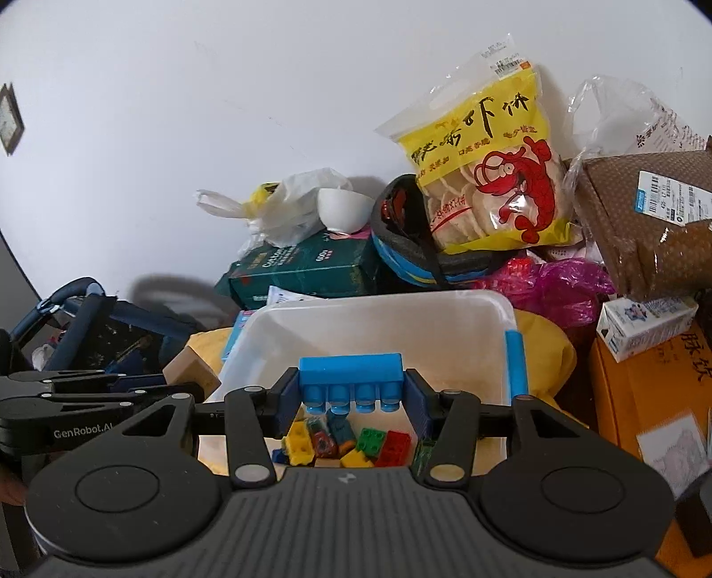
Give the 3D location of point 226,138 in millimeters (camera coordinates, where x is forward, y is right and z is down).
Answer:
(590, -265, -332)

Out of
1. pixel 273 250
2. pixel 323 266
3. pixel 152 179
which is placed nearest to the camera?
pixel 323 266

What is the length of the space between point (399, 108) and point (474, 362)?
0.41 meters

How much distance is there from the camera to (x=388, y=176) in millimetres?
573

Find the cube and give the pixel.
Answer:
[192, 369]

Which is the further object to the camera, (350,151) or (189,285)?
(189,285)

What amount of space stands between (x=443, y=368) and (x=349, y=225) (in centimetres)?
29.0

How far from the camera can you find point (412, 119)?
46.5cm

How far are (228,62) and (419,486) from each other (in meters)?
0.68

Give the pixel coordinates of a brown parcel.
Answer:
(645, 222)

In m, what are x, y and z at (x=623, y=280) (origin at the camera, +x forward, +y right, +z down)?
(0.222, 0.237, -0.017)

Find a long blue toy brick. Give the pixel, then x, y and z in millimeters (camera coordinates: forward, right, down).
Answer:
(352,378), at (121, -1, 29)

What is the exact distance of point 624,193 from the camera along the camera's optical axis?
0.843ft

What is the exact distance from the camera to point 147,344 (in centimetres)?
84.2

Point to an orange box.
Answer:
[645, 400]

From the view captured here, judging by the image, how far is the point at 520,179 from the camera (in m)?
0.34

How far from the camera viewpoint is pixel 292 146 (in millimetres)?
578

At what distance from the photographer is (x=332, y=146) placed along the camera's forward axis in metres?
0.56

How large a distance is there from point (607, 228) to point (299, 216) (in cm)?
46.5

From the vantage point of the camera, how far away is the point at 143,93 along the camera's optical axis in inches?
20.59

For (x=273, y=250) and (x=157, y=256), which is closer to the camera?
(x=273, y=250)
